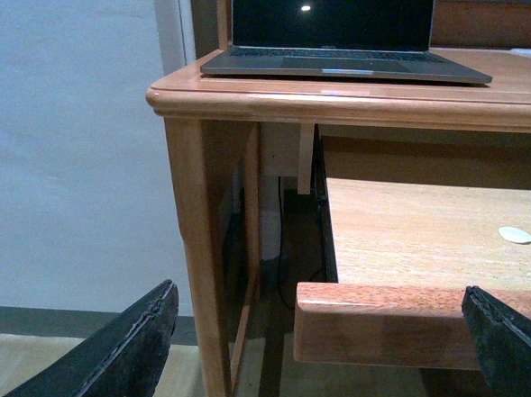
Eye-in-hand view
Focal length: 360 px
Operator: Lateral shift needed to align the end effector with the small white disc in inches? Answer in JSON. Count right as positive.
Robot: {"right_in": 6.5}
Operator: Distance from the jaw tips to the small white disc along the approach axis in inches? Answer in JSON.
Robot: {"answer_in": 6.2}
